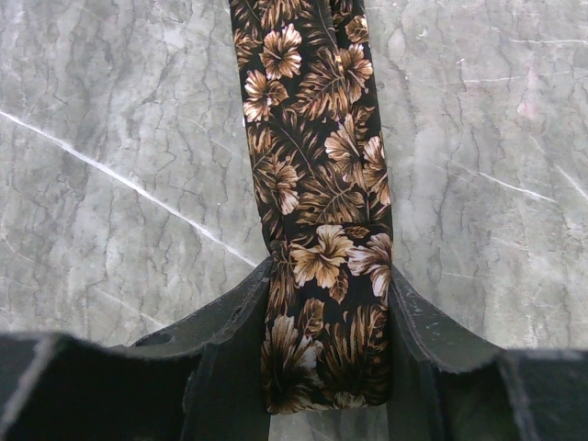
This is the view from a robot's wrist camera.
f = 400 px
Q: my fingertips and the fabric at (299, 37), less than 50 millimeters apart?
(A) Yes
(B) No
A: B
